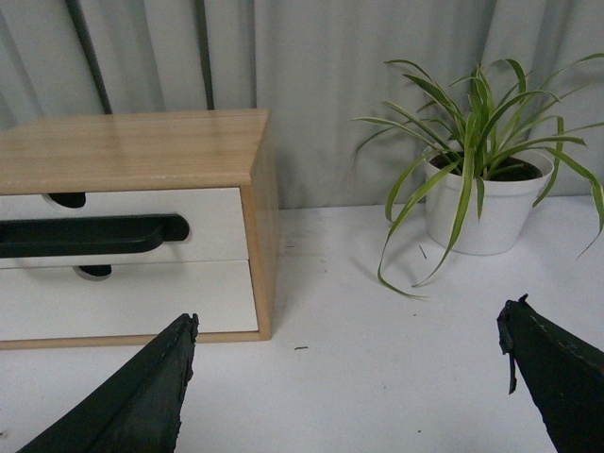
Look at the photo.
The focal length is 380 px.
The drawer @ (212, 222) is how far from the camera? Reply in plain English.
Answer:
Close to 34.9 cm.
am i right that point (267, 36) is further from camera than point (39, 268)
Answer:
Yes
how far away is point (232, 182) from the camera in this shot
Reply in plain English.
Answer:
Maybe 32.9 cm.
